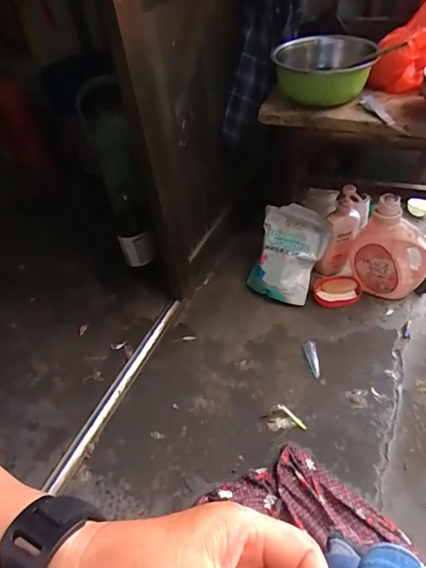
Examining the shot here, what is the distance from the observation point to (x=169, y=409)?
33.88 inches

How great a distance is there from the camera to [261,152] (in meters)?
1.099

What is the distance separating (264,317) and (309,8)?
73.9 centimetres

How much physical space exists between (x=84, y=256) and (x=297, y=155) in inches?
27.90

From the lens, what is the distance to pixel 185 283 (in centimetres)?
107.2

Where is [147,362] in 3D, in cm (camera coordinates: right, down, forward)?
(-15.4, 18.6, 93.8)

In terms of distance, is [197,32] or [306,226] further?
[306,226]

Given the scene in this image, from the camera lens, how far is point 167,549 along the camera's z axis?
0.630 feet

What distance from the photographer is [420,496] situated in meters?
0.731

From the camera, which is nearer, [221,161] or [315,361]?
[315,361]

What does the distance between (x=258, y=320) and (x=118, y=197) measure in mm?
481

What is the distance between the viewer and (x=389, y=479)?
742 millimetres

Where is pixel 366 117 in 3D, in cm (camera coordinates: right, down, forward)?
(29.3, -31.7, 75.4)

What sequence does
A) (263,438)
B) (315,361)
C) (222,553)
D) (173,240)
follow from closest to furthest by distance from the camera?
(222,553) → (263,438) → (315,361) → (173,240)

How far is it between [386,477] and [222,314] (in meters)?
0.506

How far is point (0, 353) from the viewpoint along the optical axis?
41.54 inches

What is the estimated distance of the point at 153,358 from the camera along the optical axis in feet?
3.106

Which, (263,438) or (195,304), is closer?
(263,438)

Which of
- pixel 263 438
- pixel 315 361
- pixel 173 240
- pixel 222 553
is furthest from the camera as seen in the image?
pixel 173 240

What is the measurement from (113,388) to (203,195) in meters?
0.524

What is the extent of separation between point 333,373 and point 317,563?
0.716 m

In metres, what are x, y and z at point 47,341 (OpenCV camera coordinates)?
(-0.435, 0.151, 1.042)

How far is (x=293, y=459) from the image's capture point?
752mm
